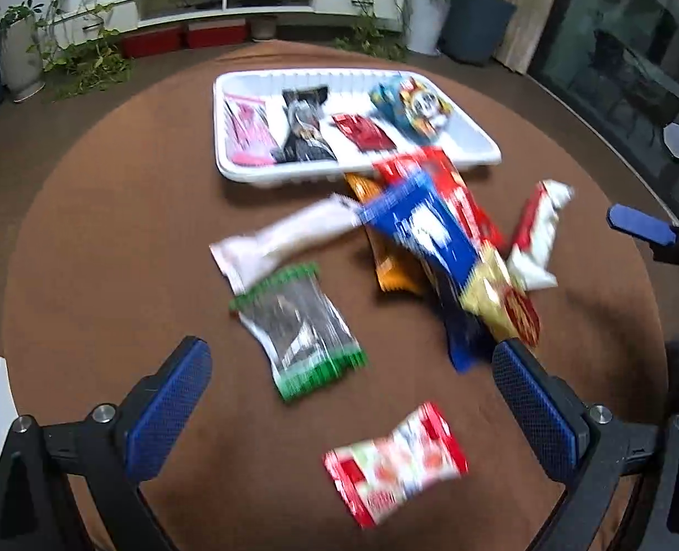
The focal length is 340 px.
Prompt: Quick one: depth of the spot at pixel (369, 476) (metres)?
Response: ~0.170 metres.

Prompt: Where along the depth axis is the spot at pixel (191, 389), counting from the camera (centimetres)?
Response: ~9.6 centimetres.

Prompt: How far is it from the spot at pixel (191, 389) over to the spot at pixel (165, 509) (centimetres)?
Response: ~12.0 centimetres.

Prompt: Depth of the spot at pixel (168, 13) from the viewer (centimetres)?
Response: ~123.5 centimetres.

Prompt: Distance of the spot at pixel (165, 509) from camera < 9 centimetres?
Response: No.

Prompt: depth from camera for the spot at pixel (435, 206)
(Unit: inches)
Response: ~8.9 inches.

